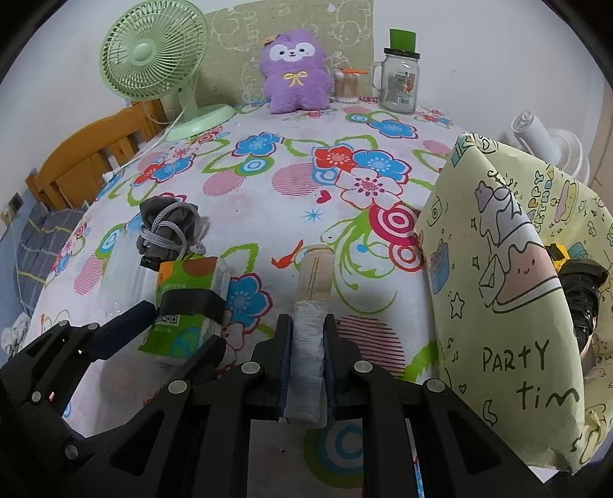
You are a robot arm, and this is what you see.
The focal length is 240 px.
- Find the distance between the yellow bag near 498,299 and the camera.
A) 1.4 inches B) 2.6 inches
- B
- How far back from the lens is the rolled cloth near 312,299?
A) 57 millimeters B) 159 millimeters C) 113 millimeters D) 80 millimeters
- C
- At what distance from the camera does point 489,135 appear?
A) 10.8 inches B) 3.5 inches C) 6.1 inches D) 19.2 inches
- D
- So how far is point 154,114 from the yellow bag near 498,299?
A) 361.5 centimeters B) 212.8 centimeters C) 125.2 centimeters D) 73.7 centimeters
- D
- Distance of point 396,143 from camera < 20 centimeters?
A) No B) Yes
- A
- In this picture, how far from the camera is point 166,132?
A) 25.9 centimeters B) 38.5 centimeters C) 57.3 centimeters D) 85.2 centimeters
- B
